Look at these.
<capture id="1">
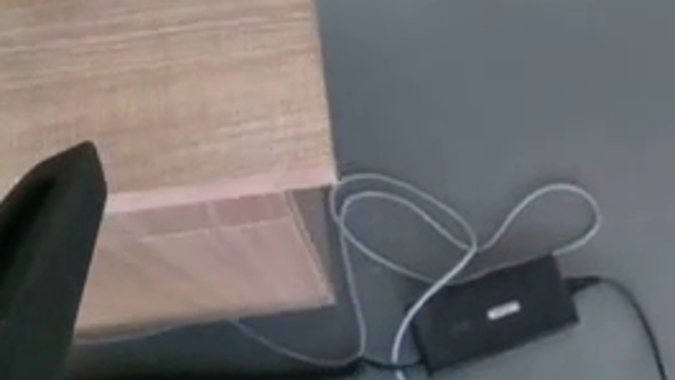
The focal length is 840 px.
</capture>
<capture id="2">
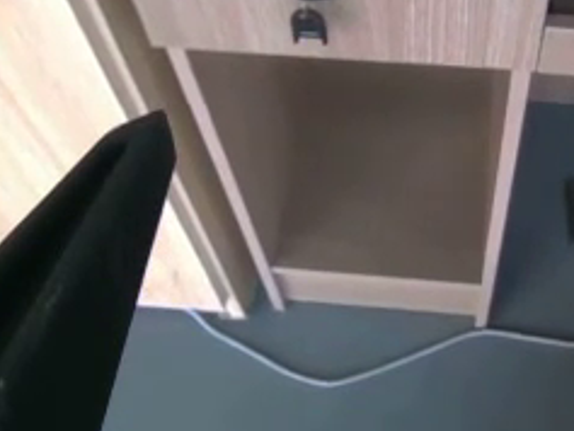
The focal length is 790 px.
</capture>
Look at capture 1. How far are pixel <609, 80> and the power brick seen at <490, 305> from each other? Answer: 14.9in
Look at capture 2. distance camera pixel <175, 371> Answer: 43.4in
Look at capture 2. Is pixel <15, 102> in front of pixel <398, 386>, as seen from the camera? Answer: yes
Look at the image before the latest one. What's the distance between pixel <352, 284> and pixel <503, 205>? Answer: 9.1in
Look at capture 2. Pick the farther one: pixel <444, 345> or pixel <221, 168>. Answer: pixel <444, 345>
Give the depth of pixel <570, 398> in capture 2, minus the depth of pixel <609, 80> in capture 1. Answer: -6.6in
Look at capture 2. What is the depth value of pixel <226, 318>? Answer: 44.0in
